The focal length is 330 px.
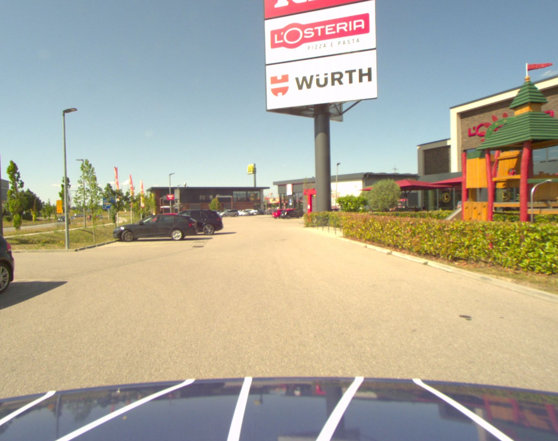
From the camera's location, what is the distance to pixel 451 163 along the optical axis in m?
29.7

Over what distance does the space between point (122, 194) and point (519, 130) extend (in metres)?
28.9

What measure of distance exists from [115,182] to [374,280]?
2762 centimetres

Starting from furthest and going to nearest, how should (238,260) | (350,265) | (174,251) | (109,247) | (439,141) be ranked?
(439,141)
(109,247)
(174,251)
(238,260)
(350,265)

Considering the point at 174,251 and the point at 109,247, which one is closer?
the point at 174,251

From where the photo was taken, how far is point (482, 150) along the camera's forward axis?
11047 mm

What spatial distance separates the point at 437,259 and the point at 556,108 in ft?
69.9

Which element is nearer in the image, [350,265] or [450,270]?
[450,270]

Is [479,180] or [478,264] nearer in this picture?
[478,264]

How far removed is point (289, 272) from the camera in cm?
879

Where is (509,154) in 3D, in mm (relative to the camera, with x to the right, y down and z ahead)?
(7363, -2148, 11330)

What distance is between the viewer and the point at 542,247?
288 inches

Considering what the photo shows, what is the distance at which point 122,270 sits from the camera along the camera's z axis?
934 cm

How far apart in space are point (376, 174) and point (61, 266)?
3965 centimetres

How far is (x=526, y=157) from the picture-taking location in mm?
9709

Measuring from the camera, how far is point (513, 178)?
1184 centimetres

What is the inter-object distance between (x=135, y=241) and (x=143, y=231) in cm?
186

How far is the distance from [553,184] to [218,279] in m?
8.97

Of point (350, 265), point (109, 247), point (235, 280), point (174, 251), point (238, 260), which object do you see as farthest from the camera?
point (109, 247)

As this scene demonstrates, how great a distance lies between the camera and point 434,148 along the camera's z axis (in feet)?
101

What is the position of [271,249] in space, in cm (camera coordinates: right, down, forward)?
(-38, 120, 1358)

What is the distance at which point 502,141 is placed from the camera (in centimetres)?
1047

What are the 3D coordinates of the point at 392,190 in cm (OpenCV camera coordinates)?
(581, -155, 1777)
